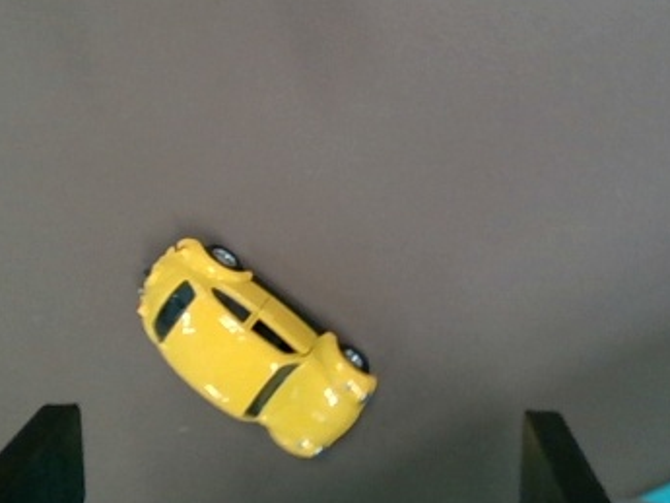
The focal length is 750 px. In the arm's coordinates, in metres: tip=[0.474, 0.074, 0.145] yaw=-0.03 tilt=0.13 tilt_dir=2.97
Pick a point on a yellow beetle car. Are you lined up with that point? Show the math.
Yellow beetle car: pixel (282, 373)
Going straight down, the gripper lands at: (377, 258)
Gap right in the image ~ -0.035 m
Gap up in the image ~ -0.039 m
Image right, in the arm's axes = (cos(yaw), sin(yaw)) = (cos(-0.03), sin(-0.03)) = (1.000, -0.030)
Image up, in the arm's axes = (-sin(yaw), cos(yaw)) = (0.030, 1.000)
Move = gap right * image right + gap up * image up = -0.035 * (1.000, -0.030) + (-0.039) * (0.030, 1.000) = (-0.036, -0.038) m
Target = tip + move = (0.474, 0.074) + (-0.036, -0.038) = (0.438, 0.036) m
Length of the move = sqrt((-0.036)**2 + (-0.038)**2) = 0.052 m
Lined up (within 0.02 m)? 0.052 >= 0.02, so no
